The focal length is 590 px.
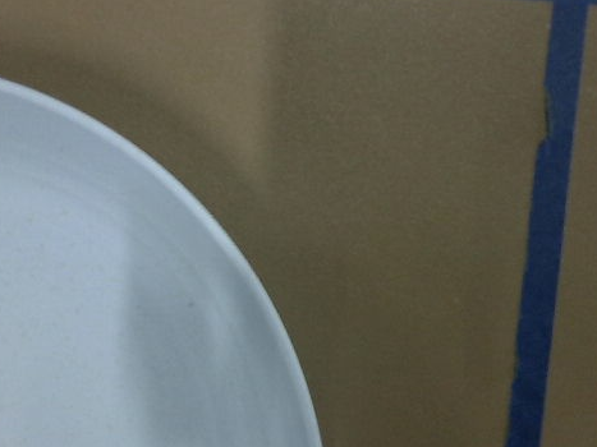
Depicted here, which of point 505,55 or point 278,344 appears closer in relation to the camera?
point 278,344

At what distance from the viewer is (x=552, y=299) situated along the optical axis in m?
0.17

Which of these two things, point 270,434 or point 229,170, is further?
point 229,170

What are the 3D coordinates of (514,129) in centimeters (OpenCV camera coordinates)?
(6.1, -2.7, 16.7)

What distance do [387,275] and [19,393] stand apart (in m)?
0.11

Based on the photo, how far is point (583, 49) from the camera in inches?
6.51

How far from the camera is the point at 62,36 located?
0.17 meters

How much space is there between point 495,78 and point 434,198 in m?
0.04

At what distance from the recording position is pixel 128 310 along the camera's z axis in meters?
0.17

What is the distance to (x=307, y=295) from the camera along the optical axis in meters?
0.17

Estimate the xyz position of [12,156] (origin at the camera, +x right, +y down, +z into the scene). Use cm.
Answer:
(-7.6, -1.8, 15.9)

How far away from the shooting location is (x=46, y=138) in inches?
6.01

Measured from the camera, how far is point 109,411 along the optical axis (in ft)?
0.55

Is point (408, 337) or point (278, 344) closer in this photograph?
point (278, 344)

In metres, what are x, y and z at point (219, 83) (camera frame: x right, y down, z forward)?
(-0.023, -0.041, 0.172)

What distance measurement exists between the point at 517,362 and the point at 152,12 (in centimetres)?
14.6

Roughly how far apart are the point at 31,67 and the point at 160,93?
1.56 inches

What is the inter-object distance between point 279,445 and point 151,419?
3.9cm

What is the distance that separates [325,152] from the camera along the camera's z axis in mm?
170

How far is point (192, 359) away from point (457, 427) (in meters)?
0.08

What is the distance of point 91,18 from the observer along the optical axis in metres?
0.17
